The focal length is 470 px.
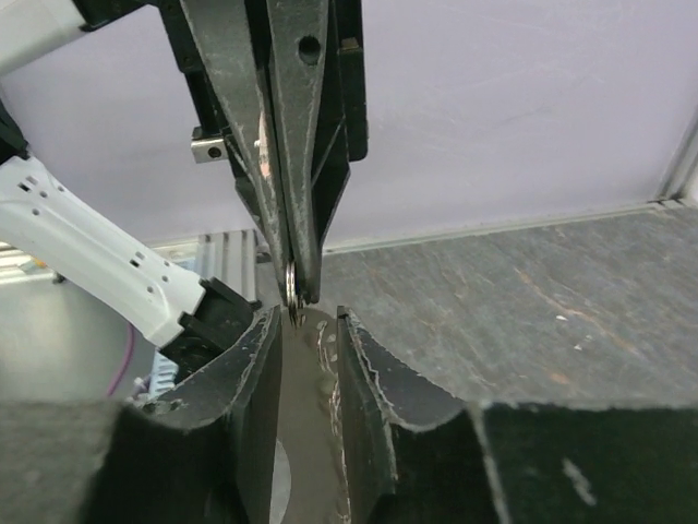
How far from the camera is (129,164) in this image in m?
0.653

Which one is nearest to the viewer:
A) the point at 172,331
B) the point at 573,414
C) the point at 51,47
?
the point at 573,414

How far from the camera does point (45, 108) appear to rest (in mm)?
583

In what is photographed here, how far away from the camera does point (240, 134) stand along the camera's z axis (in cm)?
15.0

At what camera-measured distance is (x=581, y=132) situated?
753 millimetres

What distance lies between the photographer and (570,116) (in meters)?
0.731

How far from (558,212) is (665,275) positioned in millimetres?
212

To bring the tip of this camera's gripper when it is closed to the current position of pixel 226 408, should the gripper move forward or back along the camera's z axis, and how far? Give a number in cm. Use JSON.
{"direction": "back", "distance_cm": 7.4}

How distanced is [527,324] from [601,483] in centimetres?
60.9

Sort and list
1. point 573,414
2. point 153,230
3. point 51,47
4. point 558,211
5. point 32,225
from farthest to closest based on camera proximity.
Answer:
point 558,211
point 153,230
point 32,225
point 51,47
point 573,414

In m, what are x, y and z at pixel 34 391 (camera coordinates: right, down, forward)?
(-0.373, 0.153, 0.528)

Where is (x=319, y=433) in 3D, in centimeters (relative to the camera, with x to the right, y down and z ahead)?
(-3.1, 17.4, 47.5)

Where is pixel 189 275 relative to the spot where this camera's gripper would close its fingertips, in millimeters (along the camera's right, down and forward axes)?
(-138, -4, 285)

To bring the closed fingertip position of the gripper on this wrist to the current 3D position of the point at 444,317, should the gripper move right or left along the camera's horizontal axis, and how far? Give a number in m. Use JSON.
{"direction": "right", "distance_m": 0.134}

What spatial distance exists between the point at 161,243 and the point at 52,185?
1.216 feet

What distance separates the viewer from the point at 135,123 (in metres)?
0.619

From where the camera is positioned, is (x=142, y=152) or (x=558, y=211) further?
(x=558, y=211)

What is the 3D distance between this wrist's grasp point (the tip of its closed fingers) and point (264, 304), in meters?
0.503

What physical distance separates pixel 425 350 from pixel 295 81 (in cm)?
46.7

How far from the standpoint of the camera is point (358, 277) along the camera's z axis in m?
0.674

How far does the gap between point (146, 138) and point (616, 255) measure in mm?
683

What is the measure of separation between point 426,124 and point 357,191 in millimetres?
144

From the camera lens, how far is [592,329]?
1.953 feet

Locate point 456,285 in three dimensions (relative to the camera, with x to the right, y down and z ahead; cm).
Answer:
(14.5, 3.2, 65.7)

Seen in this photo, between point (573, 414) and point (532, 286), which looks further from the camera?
point (532, 286)

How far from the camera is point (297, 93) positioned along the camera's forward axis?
150 millimetres

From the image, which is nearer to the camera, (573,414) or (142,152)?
(573,414)
